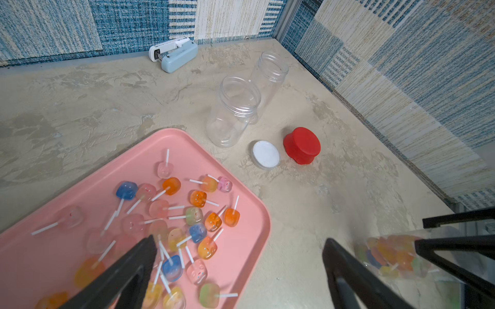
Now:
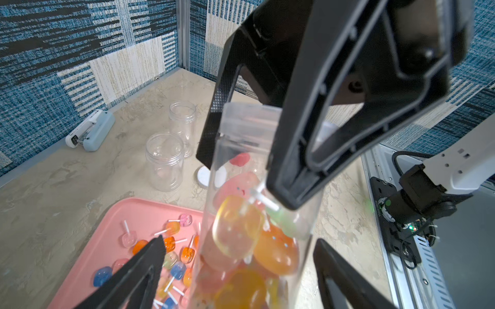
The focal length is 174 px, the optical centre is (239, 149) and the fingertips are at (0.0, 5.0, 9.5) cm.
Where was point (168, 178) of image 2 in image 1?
[224, 134]
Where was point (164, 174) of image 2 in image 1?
[222, 127]
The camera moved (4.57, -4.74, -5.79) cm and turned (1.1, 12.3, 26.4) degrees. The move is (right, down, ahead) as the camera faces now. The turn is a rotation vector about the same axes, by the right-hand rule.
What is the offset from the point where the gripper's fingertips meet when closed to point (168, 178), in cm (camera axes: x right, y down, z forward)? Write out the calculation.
Same point in image 1: (224, 134)
Lens distortion: small, but non-square pixels can throw off triangulation
Depth ~ 32.3 cm
Right of the camera ~ -13.1 cm
Down from the camera ~ 5.0 cm
Offset = (right, down, depth) - fingertips = (-13.1, 5.0, 32.3) - (0.0, 5.0, 9.5) = (-13.1, 0.0, 22.8) cm
Would closing now pinch that exact spot? no
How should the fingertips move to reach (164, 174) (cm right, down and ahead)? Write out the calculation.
Same point in image 1: (222, 127)
Lens distortion: small, but non-square pixels can throw off triangulation
Depth ~ 31.2 cm
Right of the camera ~ -13.4 cm
Down from the camera ~ 4.1 cm
Offset = (right, down, depth) - fingertips = (-13.4, 4.1, 31.2) - (0.0, 5.0, 9.5) = (-13.4, -0.9, 21.7) cm
Would closing now pinch that exact spot? no
